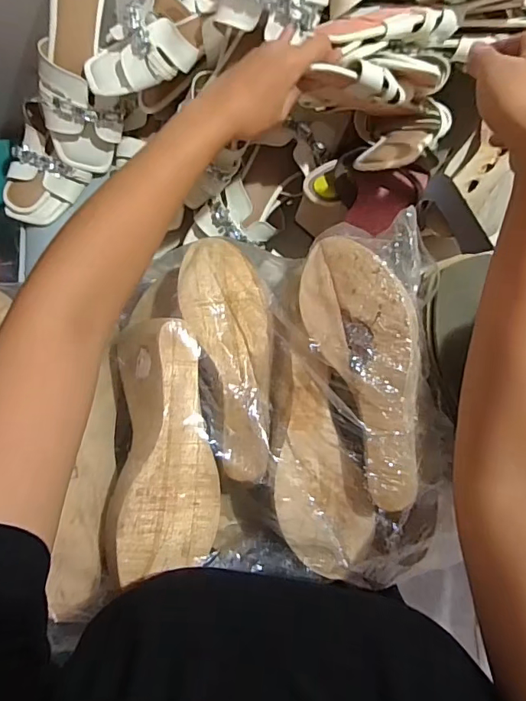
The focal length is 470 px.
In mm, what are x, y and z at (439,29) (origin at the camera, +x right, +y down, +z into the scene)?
(178, -326, 475)

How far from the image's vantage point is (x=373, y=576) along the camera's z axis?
0.38 meters

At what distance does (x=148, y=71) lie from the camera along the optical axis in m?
0.50

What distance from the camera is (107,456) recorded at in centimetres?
37.1

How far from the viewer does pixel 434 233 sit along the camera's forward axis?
22.36 inches

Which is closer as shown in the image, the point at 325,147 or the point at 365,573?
the point at 365,573

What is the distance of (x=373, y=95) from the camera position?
0.44m

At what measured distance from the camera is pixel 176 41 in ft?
1.60

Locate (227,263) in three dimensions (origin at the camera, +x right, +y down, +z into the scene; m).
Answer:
(-0.031, -0.075, 0.396)

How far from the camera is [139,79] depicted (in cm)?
50.5

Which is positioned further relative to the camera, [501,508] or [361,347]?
[361,347]

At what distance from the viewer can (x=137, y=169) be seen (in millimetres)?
339

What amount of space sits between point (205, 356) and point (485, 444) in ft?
0.69

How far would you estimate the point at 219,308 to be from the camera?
387mm

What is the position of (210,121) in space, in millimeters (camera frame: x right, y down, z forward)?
(-41, -180, 361)

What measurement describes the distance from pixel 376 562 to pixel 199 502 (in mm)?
150

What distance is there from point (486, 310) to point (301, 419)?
156 mm

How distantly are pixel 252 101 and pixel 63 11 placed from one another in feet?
1.00

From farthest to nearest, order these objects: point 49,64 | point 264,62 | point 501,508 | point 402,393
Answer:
1. point 49,64
2. point 264,62
3. point 402,393
4. point 501,508

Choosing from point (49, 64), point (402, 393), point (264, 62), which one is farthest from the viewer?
point (49, 64)

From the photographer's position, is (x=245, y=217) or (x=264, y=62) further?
(x=245, y=217)

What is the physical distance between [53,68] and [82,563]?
1.718ft

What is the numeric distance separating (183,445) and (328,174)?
34.5 cm
